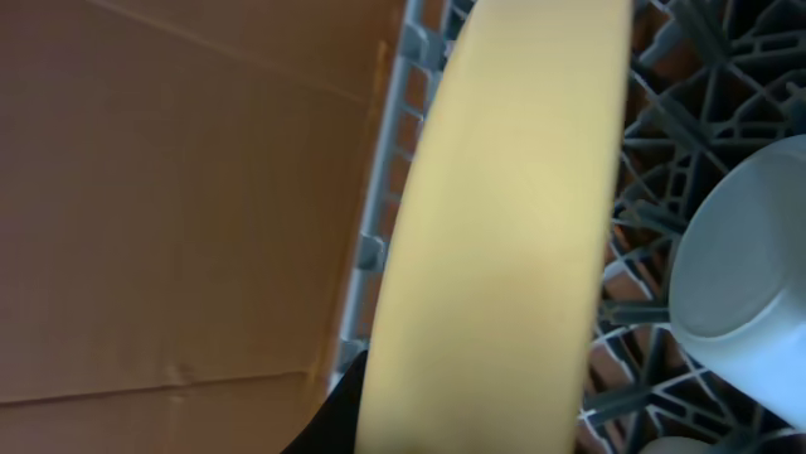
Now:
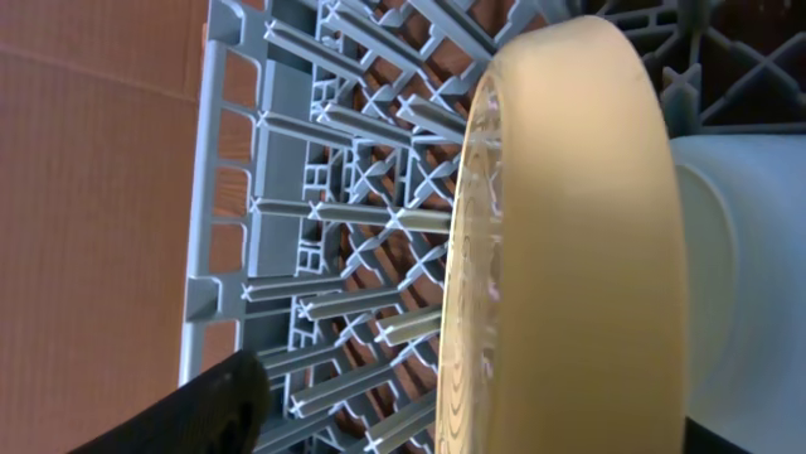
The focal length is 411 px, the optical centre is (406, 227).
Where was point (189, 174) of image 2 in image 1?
[355, 162]
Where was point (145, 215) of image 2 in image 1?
[320, 191]
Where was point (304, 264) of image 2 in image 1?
hidden
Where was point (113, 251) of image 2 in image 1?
[296, 216]
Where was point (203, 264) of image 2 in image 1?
[373, 226]
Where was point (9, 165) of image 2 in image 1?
[245, 144]
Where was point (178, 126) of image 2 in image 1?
[352, 123]
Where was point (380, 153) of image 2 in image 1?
hidden
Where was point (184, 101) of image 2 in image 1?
[359, 103]
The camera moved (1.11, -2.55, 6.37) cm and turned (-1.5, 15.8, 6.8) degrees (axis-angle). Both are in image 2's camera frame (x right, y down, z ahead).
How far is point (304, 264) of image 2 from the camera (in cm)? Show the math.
Same point in image 1: hidden, so can't triangulate
Depth ≈ 33.1 cm
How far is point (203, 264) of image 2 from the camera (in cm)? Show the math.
Same point in image 1: (373, 226)
Lens distortion: small
Corrected for the turn = (373, 226) rotated by (1.5, -15.8, -6.8) degrees = (253, 226)
Disparity in x = 253 - 203 = 50 px
Pixels from centre = 253 - 406 = -153 px
Depth = (focal length × move right - pixels from centre × move ahead) / disparity = (411 × 1.11 - (-153) × 6.37) / 50 = (456.21 - (-974.61)) / 50 = 1430.82 / 50 = 28.6 cm
